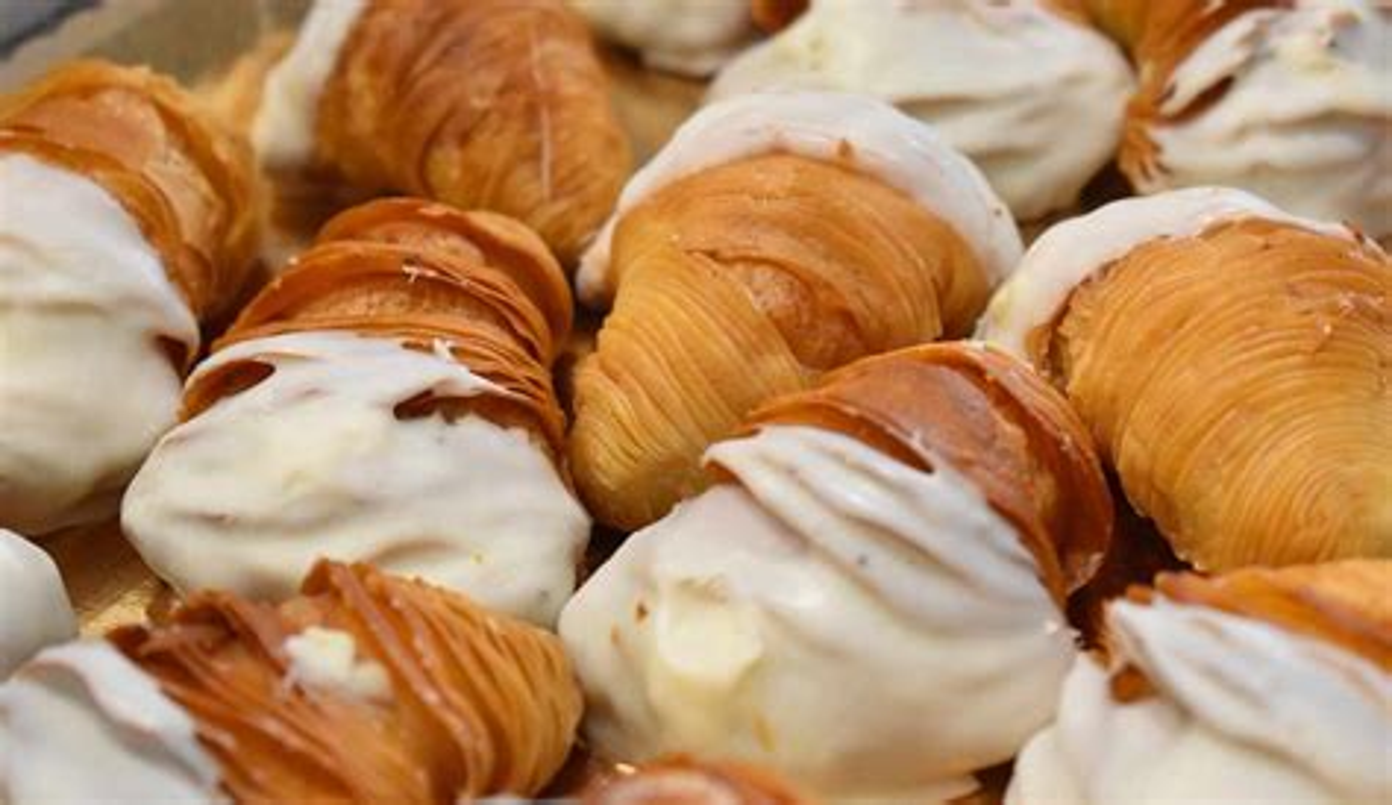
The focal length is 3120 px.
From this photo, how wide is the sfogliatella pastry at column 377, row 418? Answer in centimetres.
8.1
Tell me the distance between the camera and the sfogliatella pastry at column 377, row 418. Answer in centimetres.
57.1
